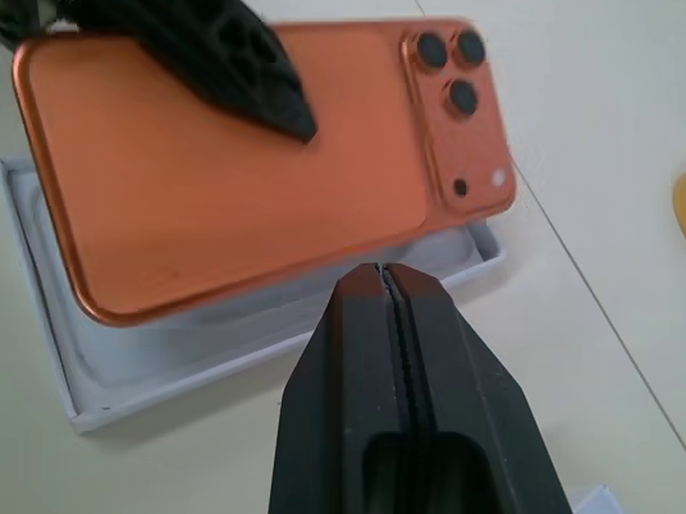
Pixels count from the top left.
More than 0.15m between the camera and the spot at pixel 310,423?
no
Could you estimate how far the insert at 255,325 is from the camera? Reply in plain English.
From the viewpoint of this photo, the insert at 255,325 is 0.19m away.
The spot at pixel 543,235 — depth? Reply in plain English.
The camera sees the spot at pixel 543,235 at a depth of 0.27m.
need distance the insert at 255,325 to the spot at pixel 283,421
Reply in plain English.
The 3D distance between the insert at 255,325 and the spot at pixel 283,421 comes to 0.13m.
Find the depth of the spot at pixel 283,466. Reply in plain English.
The spot at pixel 283,466 has a depth from the camera of 0.06m.
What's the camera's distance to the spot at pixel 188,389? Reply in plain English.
The spot at pixel 188,389 appears at a camera distance of 0.17m.
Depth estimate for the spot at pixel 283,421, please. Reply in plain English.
The camera depth at the spot at pixel 283,421 is 0.06m.
